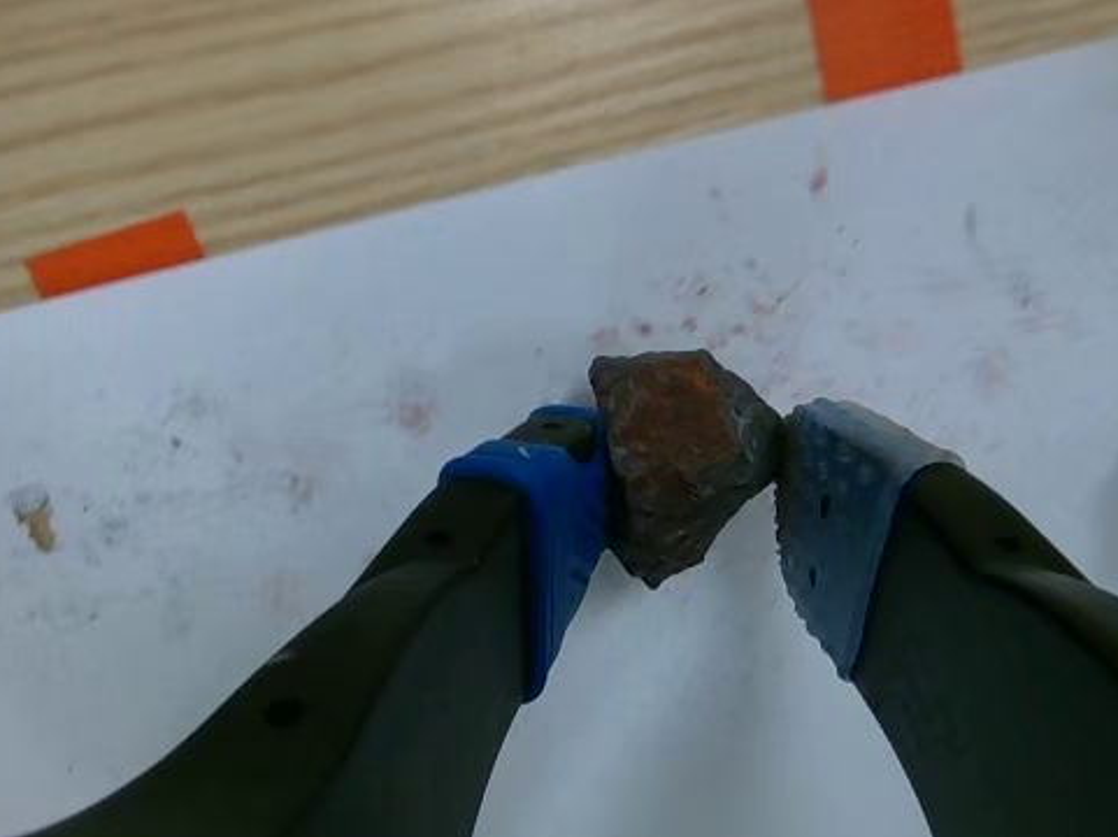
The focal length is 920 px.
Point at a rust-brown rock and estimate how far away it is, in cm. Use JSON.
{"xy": [665, 454], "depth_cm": 12.4}
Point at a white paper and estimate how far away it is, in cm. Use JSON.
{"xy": [208, 473], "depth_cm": 11.7}
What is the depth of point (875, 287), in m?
0.126
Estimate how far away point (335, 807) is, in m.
0.068
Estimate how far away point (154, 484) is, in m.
0.116
